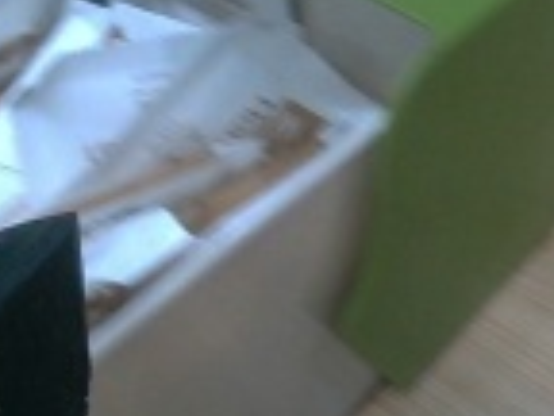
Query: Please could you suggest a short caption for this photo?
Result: Blurry view into an open container beside a green panel
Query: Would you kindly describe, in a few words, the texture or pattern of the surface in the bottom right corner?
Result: Light wood-grain pattern
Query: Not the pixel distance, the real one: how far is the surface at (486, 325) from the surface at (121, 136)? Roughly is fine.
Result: 5 inches
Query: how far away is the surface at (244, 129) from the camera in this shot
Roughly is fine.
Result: 7 inches
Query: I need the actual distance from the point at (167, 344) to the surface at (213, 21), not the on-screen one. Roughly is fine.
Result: 5 inches
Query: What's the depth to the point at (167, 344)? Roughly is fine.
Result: 6 inches
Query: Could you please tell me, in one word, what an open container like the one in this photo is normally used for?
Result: Storage
